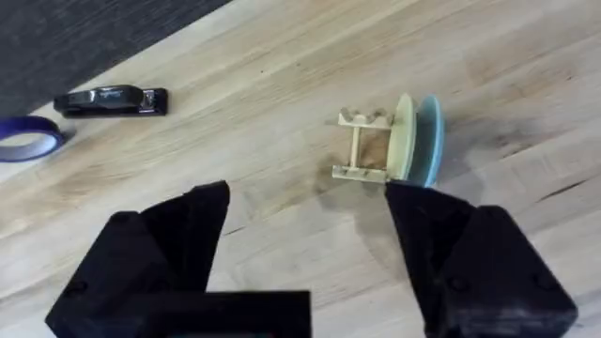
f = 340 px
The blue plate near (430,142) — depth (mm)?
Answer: 322
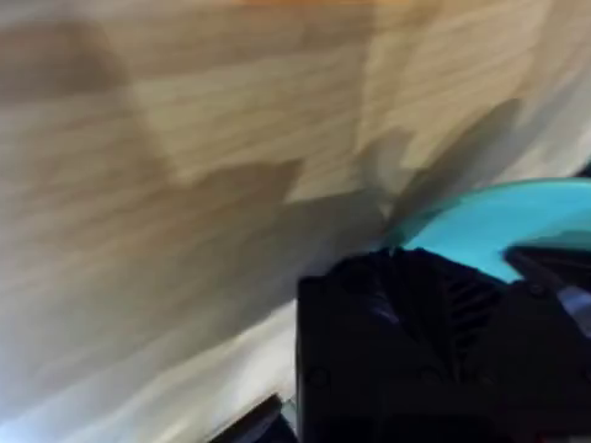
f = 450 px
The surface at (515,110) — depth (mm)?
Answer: 196
